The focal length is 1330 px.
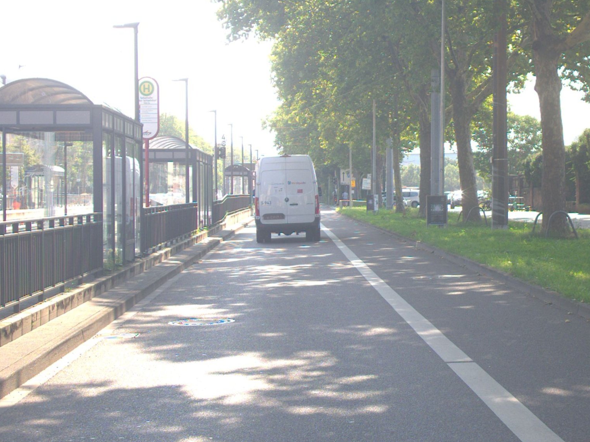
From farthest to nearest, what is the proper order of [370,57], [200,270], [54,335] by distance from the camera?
[370,57]
[200,270]
[54,335]

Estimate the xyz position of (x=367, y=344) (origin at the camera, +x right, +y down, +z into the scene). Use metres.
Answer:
(0.72, 1.22, 13.25)

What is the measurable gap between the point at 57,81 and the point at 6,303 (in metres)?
7.93

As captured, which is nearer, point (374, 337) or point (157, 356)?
point (157, 356)

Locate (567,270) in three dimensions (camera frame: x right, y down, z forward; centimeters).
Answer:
(441, 80, 2157)

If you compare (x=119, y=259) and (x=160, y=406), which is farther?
(x=119, y=259)

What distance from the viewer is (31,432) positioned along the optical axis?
345 inches

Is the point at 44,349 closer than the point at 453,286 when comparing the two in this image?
Yes

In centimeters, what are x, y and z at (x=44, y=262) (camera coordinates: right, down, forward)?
(-278, 46, 1490)

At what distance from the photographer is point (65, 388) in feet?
35.2

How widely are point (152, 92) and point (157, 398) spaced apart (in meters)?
20.0

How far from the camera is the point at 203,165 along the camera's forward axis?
40.6 meters

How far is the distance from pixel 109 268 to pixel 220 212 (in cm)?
2625

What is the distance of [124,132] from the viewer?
21557mm

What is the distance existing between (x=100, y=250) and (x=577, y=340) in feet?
26.5

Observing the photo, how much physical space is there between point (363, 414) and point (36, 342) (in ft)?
16.2

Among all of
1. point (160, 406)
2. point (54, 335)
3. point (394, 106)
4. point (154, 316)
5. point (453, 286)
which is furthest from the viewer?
point (394, 106)

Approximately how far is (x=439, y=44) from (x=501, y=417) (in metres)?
45.8

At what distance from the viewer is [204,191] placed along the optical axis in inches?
1611

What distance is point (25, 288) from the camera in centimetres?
1379

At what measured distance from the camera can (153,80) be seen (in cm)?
2947

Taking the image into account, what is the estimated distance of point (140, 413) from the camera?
372 inches

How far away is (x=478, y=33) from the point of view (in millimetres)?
44094
